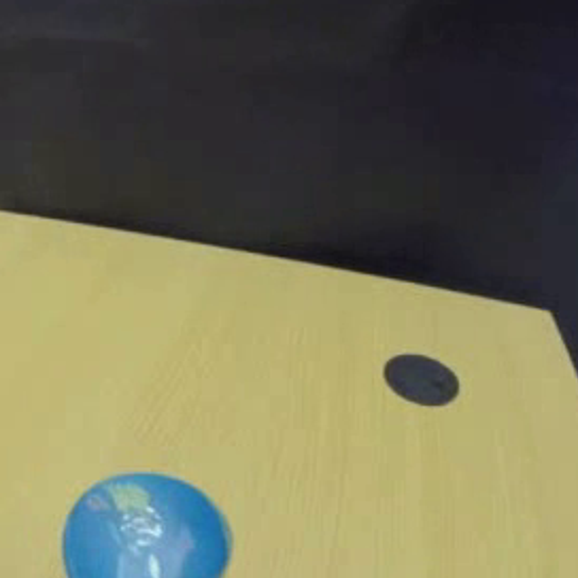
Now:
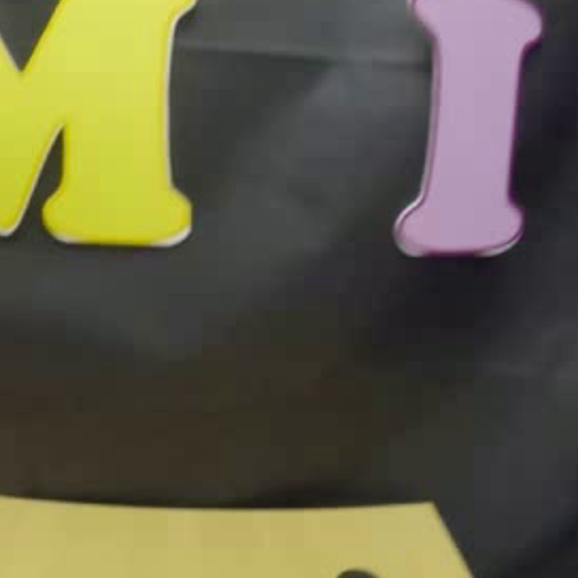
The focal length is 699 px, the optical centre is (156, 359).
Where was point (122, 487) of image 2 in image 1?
[129, 186]
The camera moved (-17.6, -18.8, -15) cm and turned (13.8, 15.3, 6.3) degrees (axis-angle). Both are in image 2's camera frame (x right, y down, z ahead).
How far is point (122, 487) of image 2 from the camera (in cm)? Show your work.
Match in image 1: (129, 186)
Lens distortion: too large to triangulate
Depth ≈ 80.7 cm
